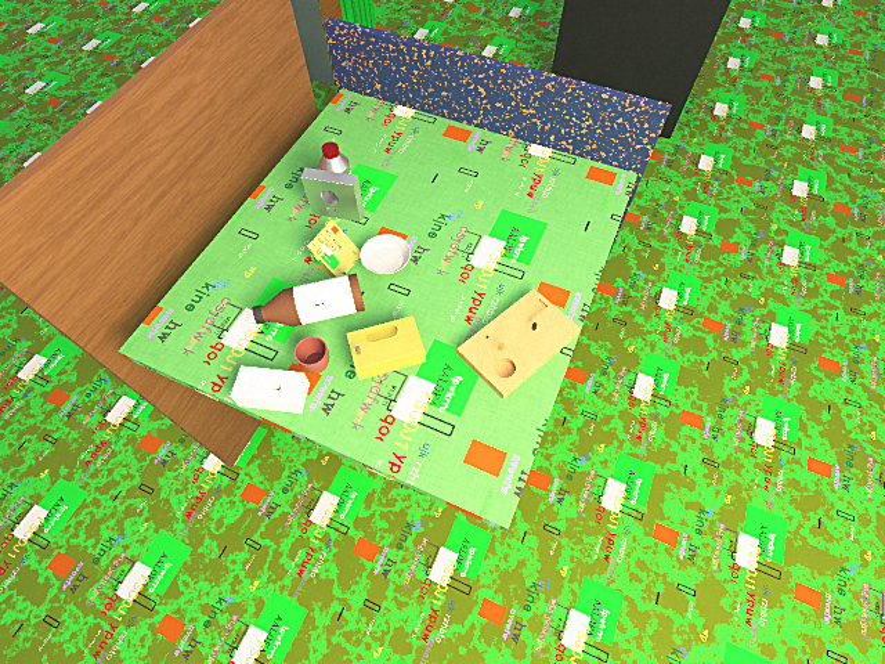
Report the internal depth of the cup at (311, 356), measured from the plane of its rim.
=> approximately 3.8 cm
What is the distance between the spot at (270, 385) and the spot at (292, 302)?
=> approximately 13.8 cm
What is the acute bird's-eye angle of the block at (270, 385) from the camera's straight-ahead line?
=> approximately 82 deg
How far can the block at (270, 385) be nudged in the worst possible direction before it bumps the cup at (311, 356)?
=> approximately 1.1 cm
